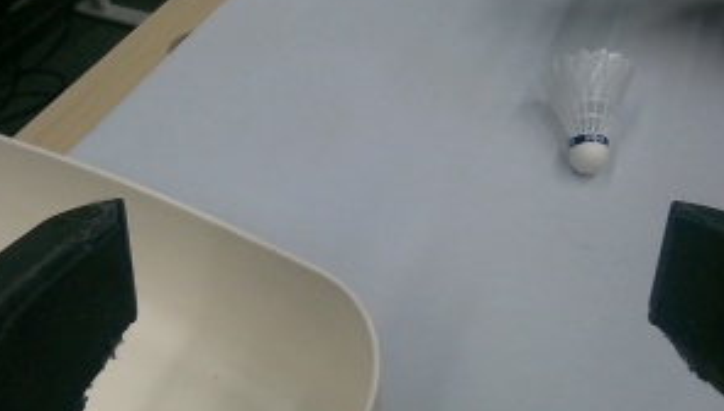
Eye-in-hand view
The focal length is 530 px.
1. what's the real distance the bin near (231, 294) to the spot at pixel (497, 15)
38.0cm.
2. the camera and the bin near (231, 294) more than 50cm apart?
No.
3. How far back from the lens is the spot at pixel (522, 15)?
48.8cm.
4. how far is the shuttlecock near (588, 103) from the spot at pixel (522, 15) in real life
16.4cm.
